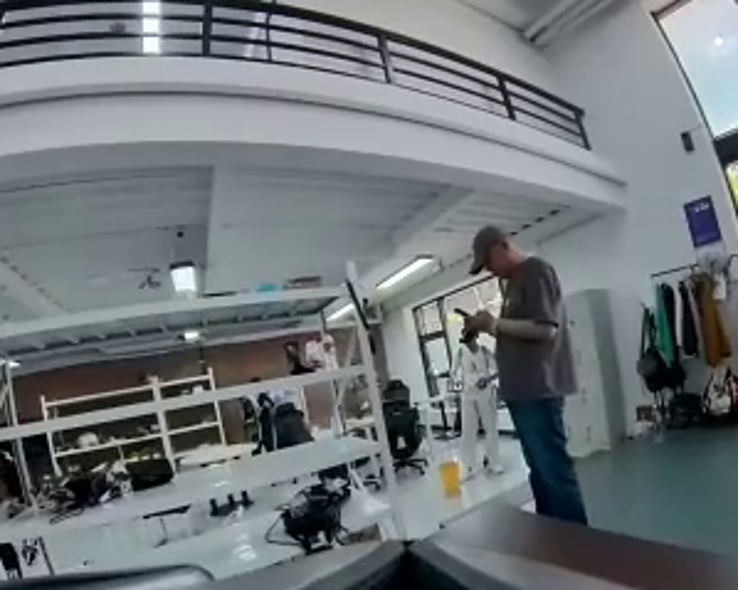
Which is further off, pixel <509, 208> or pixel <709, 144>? pixel <509, 208>
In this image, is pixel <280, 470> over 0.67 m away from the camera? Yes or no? Yes.
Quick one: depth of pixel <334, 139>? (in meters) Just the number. 1.99
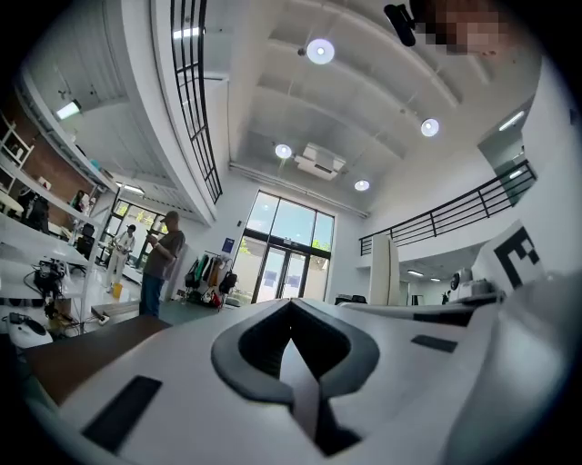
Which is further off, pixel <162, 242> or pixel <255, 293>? pixel <255, 293>
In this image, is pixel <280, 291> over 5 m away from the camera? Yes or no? No.
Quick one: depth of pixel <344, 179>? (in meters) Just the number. 4.94
